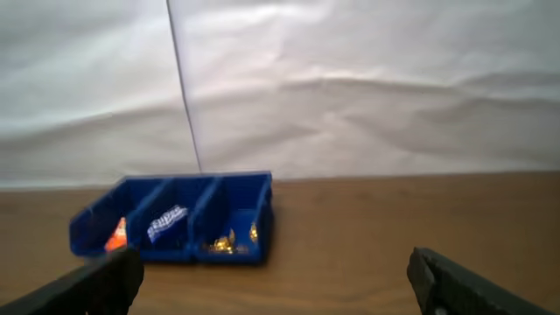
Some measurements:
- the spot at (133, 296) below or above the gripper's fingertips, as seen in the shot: below
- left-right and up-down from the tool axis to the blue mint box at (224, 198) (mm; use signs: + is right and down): -105, 233
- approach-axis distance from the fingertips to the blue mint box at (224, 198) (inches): 13.8
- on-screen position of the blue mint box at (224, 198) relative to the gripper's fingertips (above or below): above
